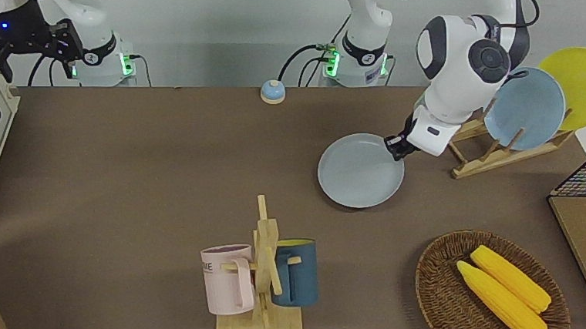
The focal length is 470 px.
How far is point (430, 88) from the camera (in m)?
0.838
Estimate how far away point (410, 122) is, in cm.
91.1
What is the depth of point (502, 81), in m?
0.735
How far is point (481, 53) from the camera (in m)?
0.729
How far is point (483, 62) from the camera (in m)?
0.726
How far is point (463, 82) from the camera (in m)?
0.744
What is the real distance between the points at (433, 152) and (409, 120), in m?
0.105
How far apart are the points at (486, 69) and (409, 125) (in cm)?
20.9
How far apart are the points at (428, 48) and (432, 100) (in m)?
0.090
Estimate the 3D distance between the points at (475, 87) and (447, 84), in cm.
4.7
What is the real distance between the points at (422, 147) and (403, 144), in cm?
11.9
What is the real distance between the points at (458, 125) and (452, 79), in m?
0.115
